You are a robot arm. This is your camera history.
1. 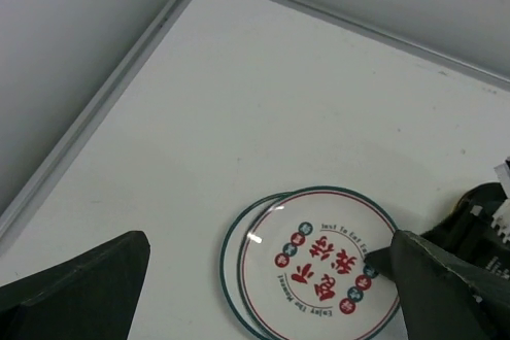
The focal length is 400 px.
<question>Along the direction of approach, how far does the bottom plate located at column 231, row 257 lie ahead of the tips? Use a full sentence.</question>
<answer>The axial distance from the jaws to the bottom plate located at column 231, row 257 is 14.5 cm.</answer>
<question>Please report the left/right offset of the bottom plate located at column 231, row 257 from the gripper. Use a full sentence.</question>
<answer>I need to move sideways to line up with the bottom plate located at column 231, row 257, and the move is 5.1 cm to the left.</answer>
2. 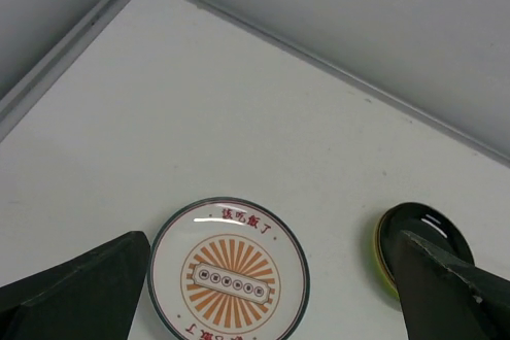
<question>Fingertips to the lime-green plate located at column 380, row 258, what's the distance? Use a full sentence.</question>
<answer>Measured at the fingertips, my distance to the lime-green plate located at column 380, row 258 is 38.7 cm.</answer>
